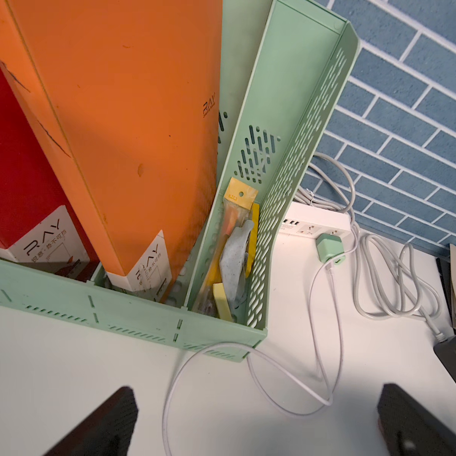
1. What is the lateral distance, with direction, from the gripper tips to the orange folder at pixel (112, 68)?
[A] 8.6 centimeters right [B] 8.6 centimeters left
B
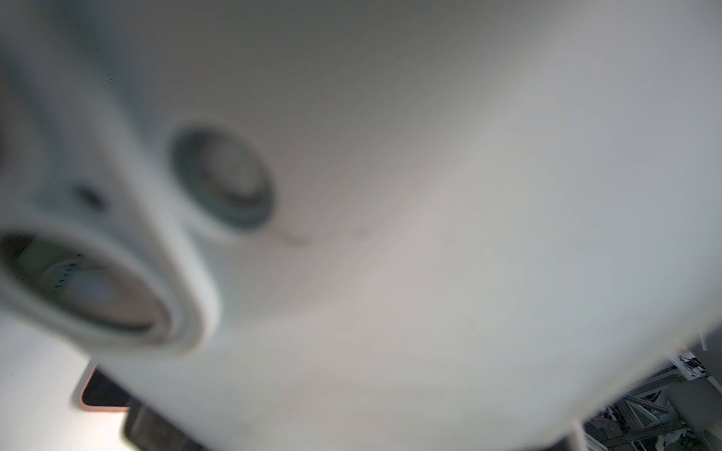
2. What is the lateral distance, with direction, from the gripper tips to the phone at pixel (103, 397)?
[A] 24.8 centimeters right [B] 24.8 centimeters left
B
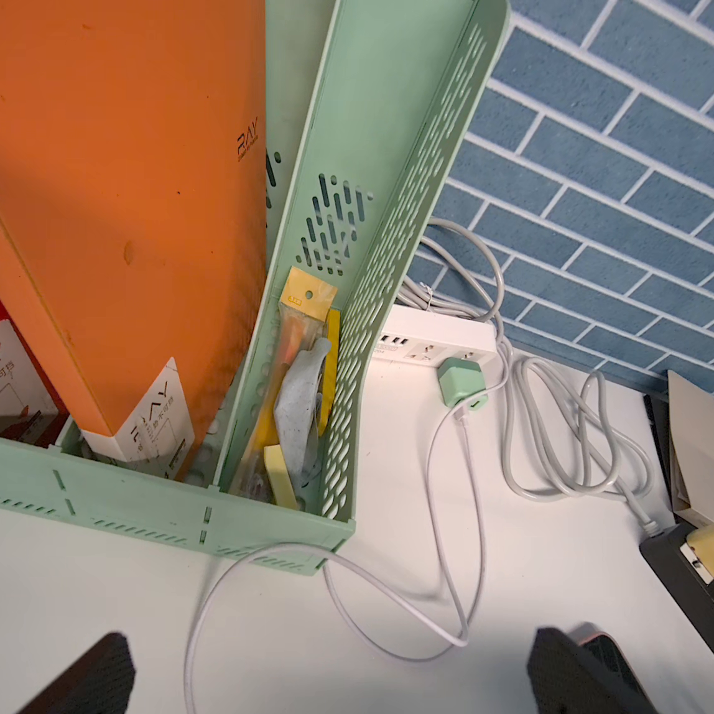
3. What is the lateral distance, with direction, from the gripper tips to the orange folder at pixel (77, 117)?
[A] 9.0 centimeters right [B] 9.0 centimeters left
B
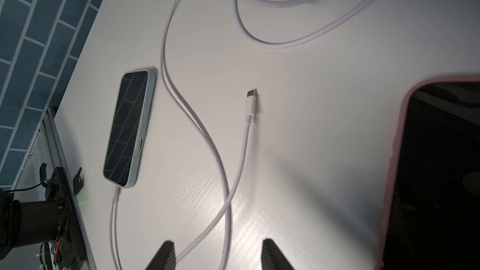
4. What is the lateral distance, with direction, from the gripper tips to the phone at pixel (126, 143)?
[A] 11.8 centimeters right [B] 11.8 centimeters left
B
